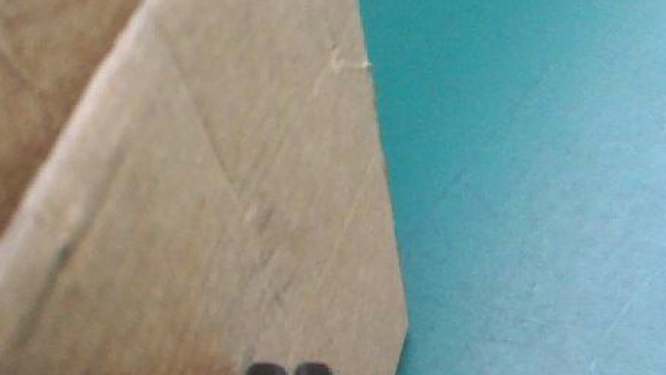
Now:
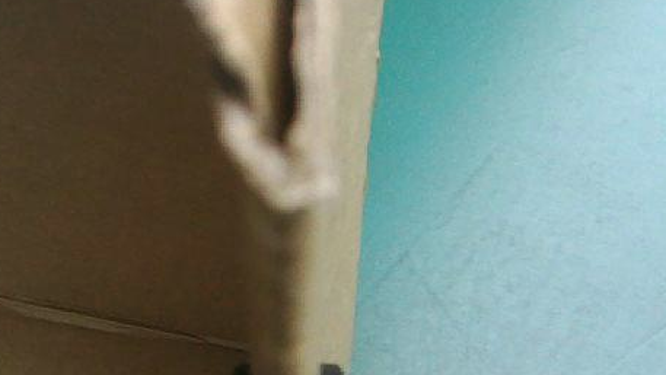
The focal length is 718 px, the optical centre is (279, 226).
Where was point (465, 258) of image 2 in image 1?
[520, 171]
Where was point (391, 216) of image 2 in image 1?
[448, 137]
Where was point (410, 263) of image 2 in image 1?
[466, 179]
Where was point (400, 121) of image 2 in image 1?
[456, 42]
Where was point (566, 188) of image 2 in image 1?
[625, 92]
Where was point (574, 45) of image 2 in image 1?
out of view
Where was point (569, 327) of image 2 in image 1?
[623, 228]
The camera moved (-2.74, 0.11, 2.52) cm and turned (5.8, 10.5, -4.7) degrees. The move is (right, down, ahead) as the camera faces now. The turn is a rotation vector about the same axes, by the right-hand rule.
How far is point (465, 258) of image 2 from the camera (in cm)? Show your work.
Match in image 1: (520, 171)
Lens distortion: small
Without the rotation = (520, 171) rotated by (-5.8, -10.5, 4.7) degrees = (381, 258)
Parallax in x = 381 − 465 = -84 px
Pixels from centre = 381 − 279 = 102 px
Depth = (focal length × move right − pixels from centre × move ahead) / parallax = (718 × (-2.74) − 102 × 2.52) / (-84) = (-1967.32 − 257.04) / (-84) = -2224.36 / (-84) = 26.5 cm
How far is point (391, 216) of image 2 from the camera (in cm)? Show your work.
Match in image 1: (448, 137)
Lens distortion: small
Without the rotation = (448, 137) rotated by (-5.8, -10.5, 4.7) degrees = (316, 220)
Parallax in x = 316 − 391 = -75 px
Pixels from centre = 316 − 279 = 37 px
Depth = (focal length × move right − pixels from centre × move ahead) / parallax = (718 × (-2.74) − 37 × 2.52) / (-75) = (-1967.32 − 93.24) / (-75) = -2060.56 / (-75) = 27.5 cm
